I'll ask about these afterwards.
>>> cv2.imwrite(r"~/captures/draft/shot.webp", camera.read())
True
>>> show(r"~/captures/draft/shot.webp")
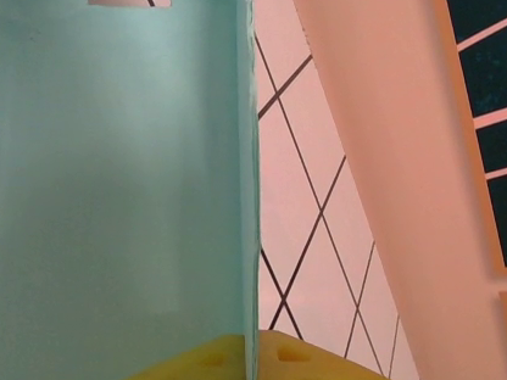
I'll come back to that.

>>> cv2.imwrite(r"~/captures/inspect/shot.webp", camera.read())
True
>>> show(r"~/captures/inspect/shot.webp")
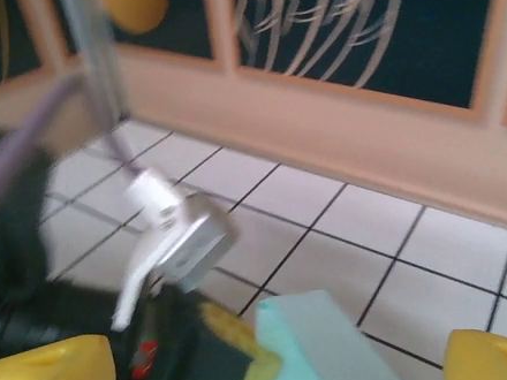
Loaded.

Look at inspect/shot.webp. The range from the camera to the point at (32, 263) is 22.1 centimeters.
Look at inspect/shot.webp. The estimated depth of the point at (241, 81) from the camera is 64.0 centimeters.
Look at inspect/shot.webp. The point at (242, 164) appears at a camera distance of 63.3 centimeters.
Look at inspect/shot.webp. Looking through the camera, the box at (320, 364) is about 21.8 centimeters away.
